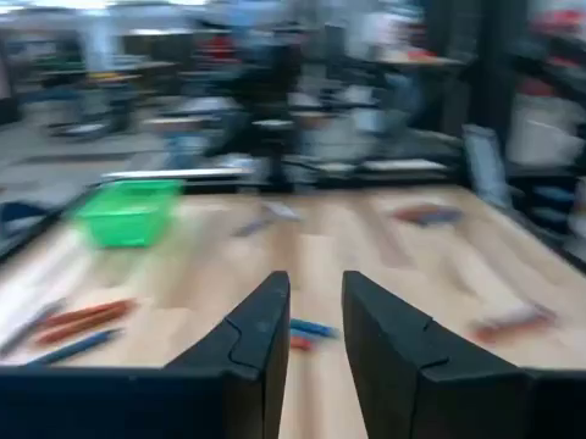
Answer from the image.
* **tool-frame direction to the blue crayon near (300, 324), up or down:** down
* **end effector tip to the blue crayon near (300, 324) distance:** 288 mm
